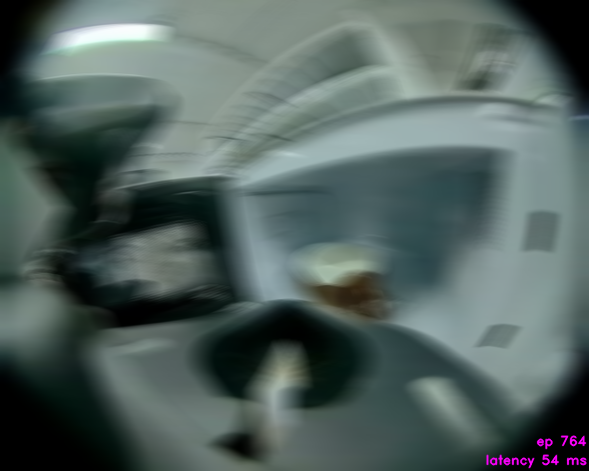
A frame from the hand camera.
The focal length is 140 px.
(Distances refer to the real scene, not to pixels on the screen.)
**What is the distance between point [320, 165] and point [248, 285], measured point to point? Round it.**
About 24 centimetres apart.

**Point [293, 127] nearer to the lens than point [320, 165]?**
no

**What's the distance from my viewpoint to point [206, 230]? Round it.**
Close to 20 centimetres.

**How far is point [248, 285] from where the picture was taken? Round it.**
It's about 25 centimetres away.

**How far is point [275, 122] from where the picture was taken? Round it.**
It's 79 centimetres away.

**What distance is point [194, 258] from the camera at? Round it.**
The depth is 20 centimetres.

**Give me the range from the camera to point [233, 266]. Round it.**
It's about 23 centimetres away.

